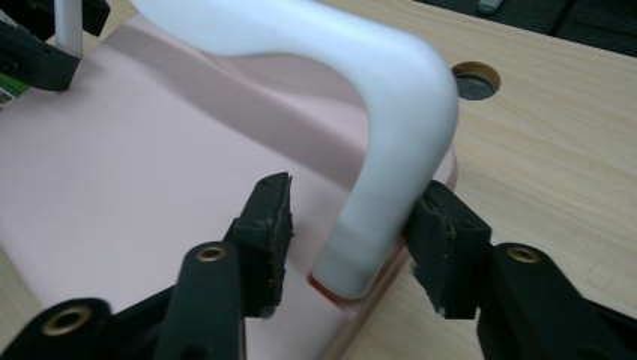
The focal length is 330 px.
hey which is further back, the spot at pixel (164, 212) or the spot at pixel (338, 99)
spot at pixel (338, 99)

Distance from the spot at pixel (292, 93) to the spot at pixel (33, 102) in m? Digits only.
0.148

Need to know how much deeper the spot at pixel (589, 93) is than the spot at pixel (379, 198). In m, please. Digits only.
0.206

Give the depth of the spot at pixel (33, 102) relative to the camera. In m, please. Digits only.
0.184

